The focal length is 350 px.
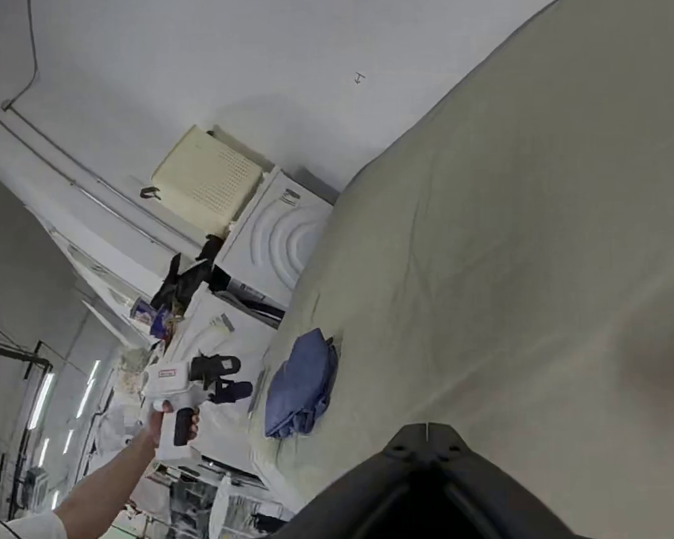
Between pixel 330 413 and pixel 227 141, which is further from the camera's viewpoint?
pixel 227 141

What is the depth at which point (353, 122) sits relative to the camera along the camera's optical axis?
136.9cm

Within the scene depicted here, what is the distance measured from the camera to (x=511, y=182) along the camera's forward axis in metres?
0.377

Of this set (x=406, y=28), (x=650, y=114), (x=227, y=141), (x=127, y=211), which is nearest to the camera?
(x=650, y=114)

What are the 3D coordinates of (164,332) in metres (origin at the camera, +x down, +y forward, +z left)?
(0.226, 1.238, 0.655)

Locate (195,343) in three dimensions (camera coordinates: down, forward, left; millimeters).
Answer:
(262, 1247, 533)

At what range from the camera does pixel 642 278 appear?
0.555 feet

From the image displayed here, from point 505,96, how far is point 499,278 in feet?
1.399

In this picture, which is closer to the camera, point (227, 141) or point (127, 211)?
point (227, 141)

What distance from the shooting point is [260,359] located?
4.335ft

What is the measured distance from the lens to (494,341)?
0.915 feet

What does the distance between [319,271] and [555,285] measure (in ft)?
2.949

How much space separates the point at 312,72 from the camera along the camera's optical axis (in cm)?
125.0

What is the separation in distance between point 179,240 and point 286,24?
1513 millimetres

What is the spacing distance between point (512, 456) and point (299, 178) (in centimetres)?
175.4

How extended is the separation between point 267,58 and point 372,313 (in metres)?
1.213

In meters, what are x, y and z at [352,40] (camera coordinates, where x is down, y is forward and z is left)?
(-0.787, 1.067, -0.011)

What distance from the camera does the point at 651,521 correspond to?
0.095 meters

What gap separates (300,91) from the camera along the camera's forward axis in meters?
1.349

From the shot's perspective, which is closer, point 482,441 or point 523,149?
point 482,441

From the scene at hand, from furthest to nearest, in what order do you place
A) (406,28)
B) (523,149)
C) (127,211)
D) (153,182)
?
(127,211) > (153,182) > (406,28) > (523,149)

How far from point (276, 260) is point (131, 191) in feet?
4.549

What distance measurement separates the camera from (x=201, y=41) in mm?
1301
